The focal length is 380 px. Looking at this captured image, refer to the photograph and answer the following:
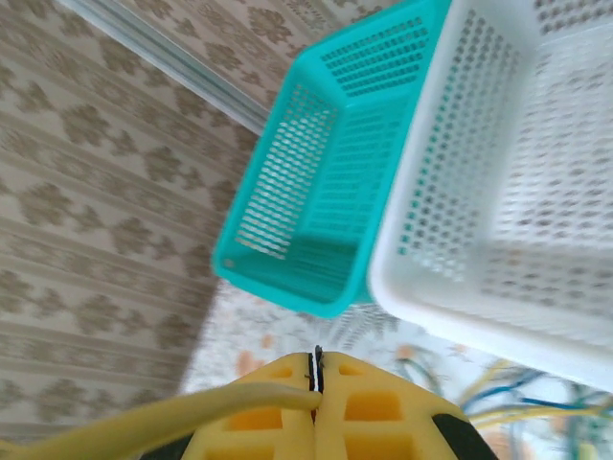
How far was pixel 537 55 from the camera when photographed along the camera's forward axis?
37.7 centimetres

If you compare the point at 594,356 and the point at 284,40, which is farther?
the point at 284,40

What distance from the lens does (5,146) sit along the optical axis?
0.536 metres

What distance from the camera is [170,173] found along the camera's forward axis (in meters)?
0.692

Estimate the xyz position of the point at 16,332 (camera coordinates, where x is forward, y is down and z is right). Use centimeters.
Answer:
(55.3, 15.3, -43.7)

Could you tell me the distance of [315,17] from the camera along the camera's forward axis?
497 millimetres

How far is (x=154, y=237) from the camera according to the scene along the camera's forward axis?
67.8cm

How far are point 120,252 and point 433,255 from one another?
1.764 feet

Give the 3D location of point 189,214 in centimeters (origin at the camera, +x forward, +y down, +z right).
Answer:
(71.8, -3.0, -23.1)

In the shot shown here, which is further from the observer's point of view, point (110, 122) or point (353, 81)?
point (110, 122)

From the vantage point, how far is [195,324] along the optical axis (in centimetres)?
73.6

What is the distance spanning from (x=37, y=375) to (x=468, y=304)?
632 mm

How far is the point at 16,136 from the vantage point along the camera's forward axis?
0.543m

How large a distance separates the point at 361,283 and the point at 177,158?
516mm

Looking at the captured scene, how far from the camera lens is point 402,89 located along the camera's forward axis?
501 millimetres

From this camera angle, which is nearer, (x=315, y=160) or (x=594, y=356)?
(x=594, y=356)

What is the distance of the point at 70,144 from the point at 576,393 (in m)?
0.701
